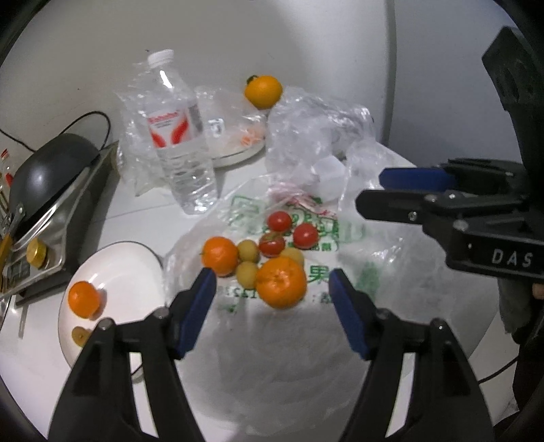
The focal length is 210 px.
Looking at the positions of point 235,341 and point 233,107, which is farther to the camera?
point 233,107

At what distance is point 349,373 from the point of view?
0.414 feet

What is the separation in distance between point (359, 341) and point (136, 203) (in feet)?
1.310

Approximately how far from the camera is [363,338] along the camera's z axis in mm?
64

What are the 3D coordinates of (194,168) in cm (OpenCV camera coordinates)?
(-9.6, -6.5, 24.7)

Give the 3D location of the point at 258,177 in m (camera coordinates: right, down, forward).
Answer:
(-0.014, -0.049, 0.240)

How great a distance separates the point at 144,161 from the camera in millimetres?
305

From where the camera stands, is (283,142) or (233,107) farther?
(233,107)

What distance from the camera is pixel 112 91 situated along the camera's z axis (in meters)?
0.358

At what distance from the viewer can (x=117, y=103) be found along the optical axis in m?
0.385

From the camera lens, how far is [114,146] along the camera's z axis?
43.2cm

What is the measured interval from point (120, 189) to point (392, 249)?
0.520 metres

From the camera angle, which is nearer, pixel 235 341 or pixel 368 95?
pixel 235 341

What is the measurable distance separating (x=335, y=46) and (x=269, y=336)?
30.38 inches

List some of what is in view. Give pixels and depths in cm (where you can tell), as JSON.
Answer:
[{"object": "flat printed bag", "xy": [326, 265]}, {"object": "white plate", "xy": [136, 259], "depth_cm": 20.5}]

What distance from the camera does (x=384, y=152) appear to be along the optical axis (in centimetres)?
23.8

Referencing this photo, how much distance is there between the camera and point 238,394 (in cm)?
12.0

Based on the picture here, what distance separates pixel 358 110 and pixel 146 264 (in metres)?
0.312
